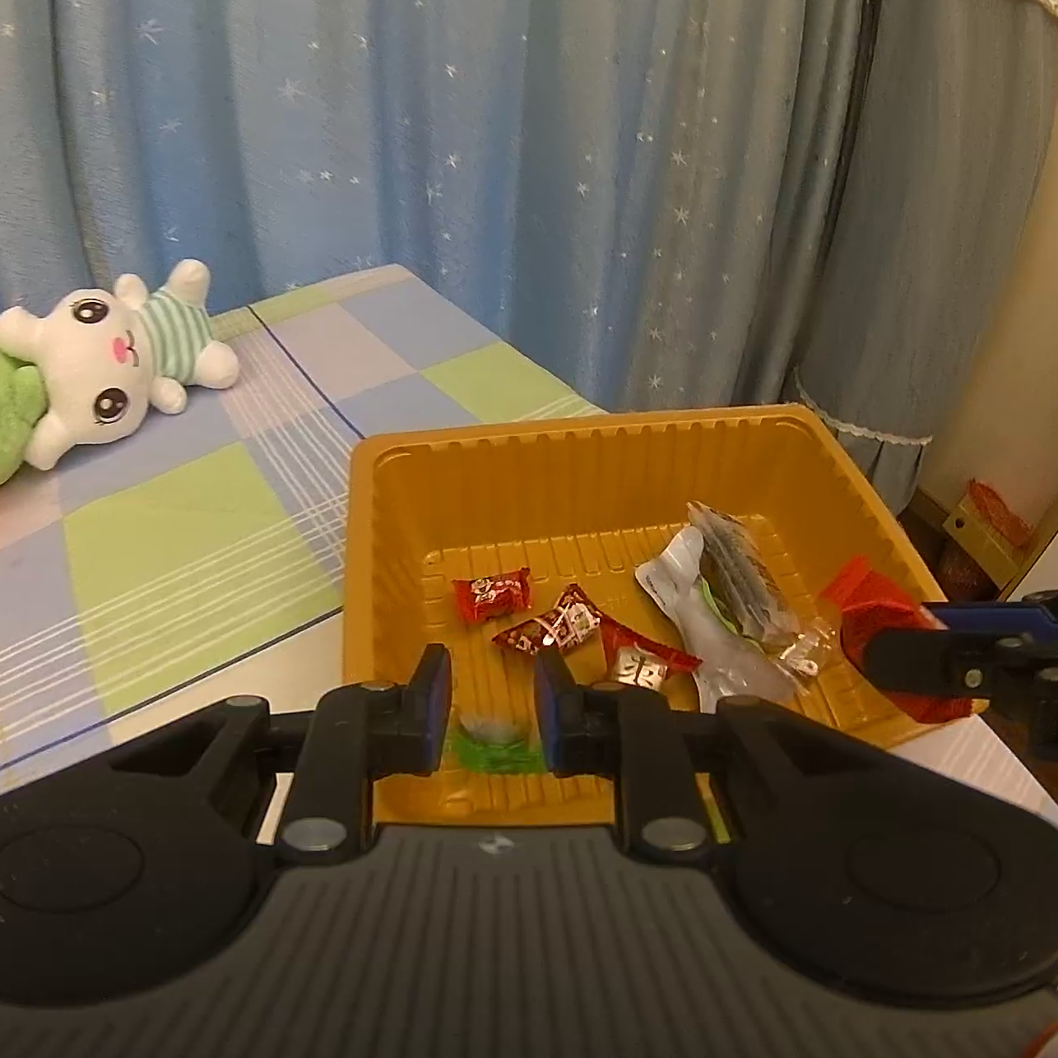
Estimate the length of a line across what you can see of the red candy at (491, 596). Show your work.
Actual span ≈ 3.7 cm
Opposite edges: (456, 603), (529, 590)
Span in pixels = sqrt((529 - 456)^2 + (603 - 590)^2) = 74 px
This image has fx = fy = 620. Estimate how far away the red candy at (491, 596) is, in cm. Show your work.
Depth = focal length * actual span / span in pixels = 620 * 3.7 / 74 = 31.0 cm
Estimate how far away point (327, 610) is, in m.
0.319
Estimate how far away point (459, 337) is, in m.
0.522
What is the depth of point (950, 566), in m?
1.154
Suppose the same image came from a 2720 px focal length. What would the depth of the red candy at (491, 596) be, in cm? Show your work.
Depth = focal length * actual span / span in pixels = 2720 * 3.7 / 74 = 136.0 cm
